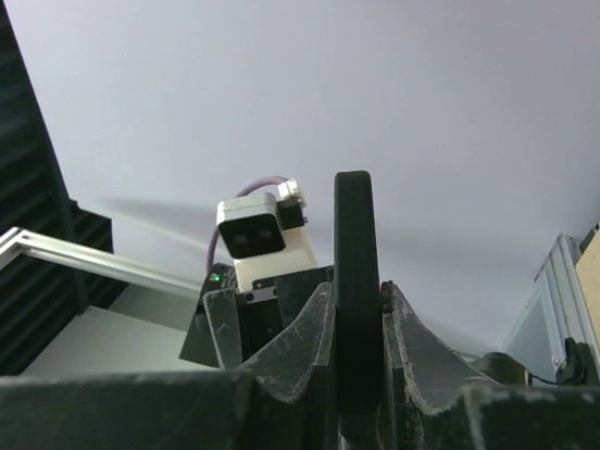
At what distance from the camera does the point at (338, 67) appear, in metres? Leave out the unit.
0.640
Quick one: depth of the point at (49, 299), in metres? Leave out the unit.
3.123
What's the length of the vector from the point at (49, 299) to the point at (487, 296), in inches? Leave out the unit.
118.1
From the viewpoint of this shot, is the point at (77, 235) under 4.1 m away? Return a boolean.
True
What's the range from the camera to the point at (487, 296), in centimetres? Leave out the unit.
79.6
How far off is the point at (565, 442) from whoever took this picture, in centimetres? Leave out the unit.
3.1
